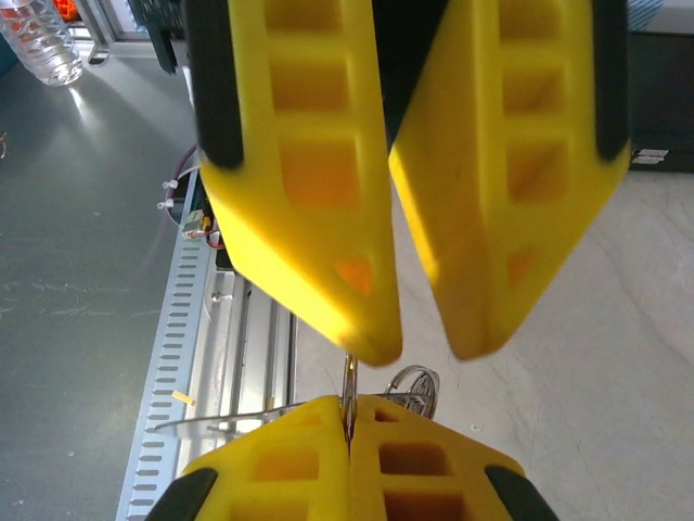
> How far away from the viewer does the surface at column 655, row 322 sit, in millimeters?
438 mm
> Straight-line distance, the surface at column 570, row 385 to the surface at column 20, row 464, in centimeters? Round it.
49 cm
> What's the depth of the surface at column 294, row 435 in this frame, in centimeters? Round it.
7 cm
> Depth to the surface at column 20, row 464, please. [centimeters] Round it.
36 cm
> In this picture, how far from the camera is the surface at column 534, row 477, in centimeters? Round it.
36 cm
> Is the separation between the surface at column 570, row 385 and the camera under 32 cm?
no
